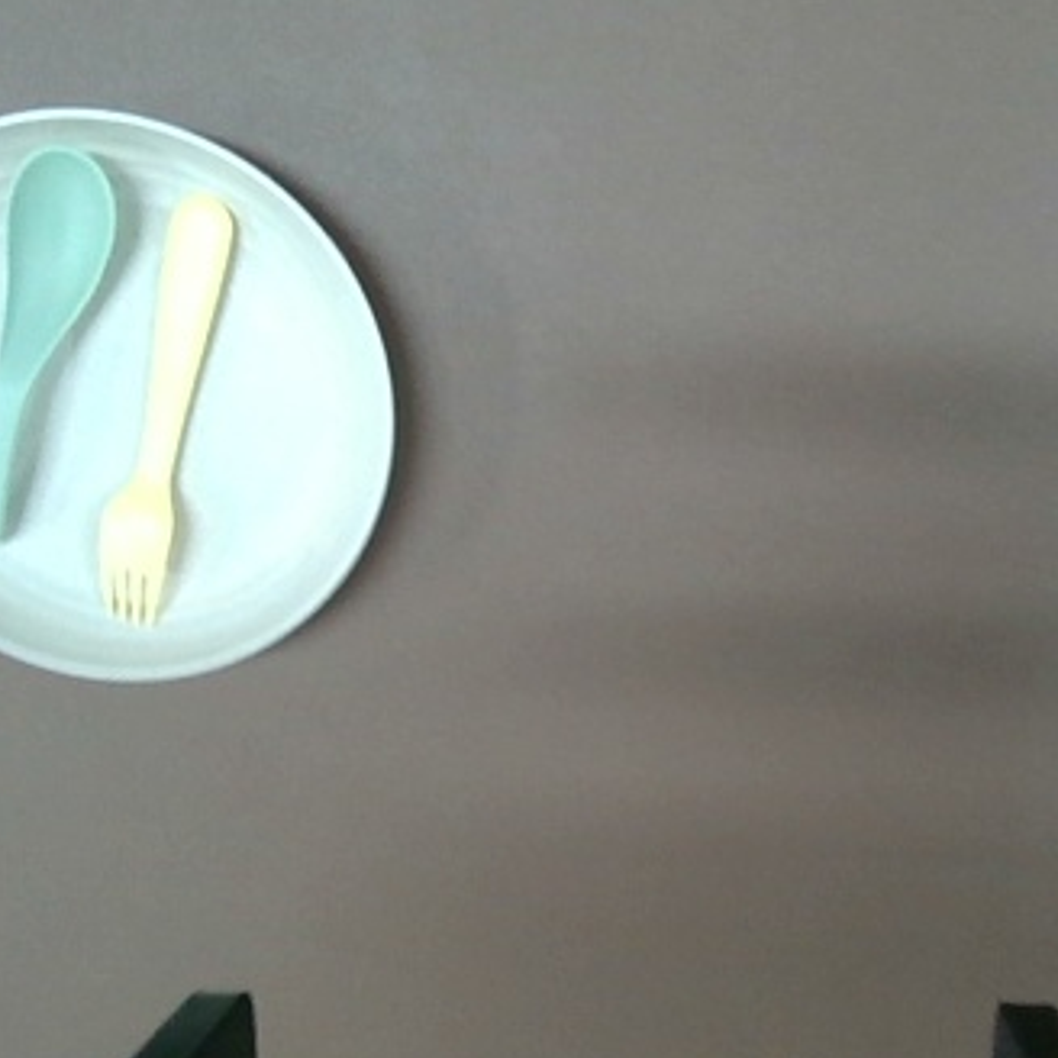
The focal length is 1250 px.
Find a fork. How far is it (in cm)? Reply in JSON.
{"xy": [198, 233], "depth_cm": 44.1}
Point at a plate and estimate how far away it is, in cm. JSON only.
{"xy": [291, 433], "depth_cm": 46.5}
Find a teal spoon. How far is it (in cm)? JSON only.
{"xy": [62, 201], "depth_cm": 42.8}
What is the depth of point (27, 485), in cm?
46.6
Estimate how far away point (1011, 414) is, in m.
0.482
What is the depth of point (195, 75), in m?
0.439
